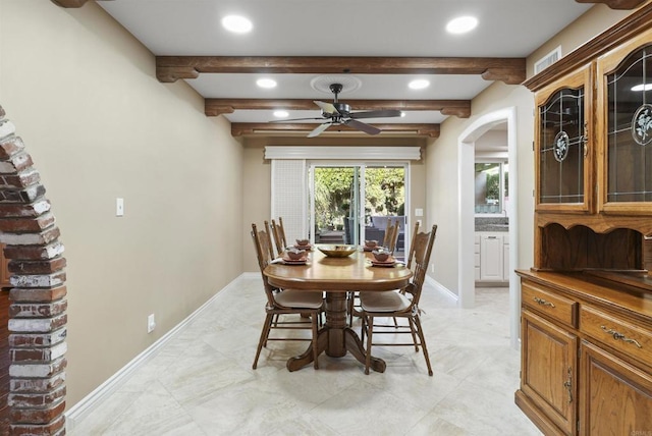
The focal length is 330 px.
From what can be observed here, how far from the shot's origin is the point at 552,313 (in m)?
1.73

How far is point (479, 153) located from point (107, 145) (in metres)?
5.51

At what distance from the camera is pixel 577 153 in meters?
1.73

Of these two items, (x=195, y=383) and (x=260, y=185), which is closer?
(x=195, y=383)

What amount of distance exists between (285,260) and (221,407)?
1.14 m

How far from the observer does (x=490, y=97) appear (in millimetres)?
3475

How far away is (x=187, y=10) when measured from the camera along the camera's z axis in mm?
2172

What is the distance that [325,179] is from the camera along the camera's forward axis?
19.4 ft

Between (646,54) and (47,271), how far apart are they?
2.89m

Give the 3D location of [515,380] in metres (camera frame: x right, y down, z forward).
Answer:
(1.36, 1.17, 2.36)

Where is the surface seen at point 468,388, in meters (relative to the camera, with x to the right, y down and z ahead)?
(0.97, 1.17, 2.25)

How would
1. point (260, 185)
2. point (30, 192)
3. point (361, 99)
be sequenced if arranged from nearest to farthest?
point (30, 192), point (361, 99), point (260, 185)

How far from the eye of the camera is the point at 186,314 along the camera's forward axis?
3.45 m

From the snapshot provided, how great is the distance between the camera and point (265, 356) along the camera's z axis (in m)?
2.75

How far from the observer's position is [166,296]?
118 inches

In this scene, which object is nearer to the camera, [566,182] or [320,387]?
[566,182]

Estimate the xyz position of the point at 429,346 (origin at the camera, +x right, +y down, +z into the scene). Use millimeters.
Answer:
(926, 1154, 2945)

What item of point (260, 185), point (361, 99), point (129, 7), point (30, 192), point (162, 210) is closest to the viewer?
point (30, 192)

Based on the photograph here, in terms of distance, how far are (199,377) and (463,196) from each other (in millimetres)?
3532

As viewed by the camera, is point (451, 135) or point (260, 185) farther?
point (260, 185)

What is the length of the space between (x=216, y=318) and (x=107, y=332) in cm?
157

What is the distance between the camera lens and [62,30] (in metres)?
1.82

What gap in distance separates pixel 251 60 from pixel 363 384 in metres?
2.71
